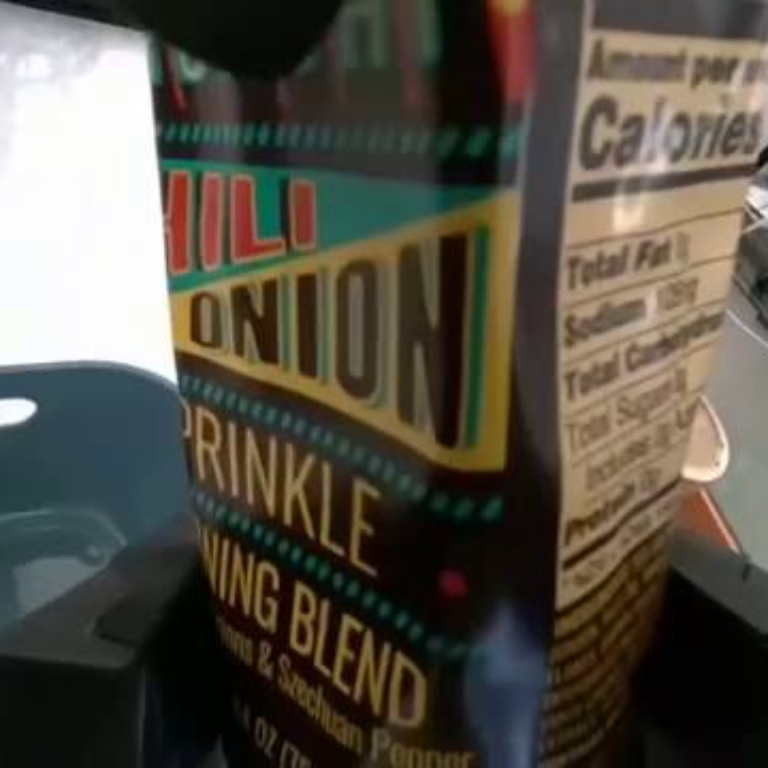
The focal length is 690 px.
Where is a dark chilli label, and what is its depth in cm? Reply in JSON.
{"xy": [453, 201], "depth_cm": 4.6}
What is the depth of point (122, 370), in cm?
21.9
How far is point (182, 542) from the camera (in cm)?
8.0
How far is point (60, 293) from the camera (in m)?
0.328
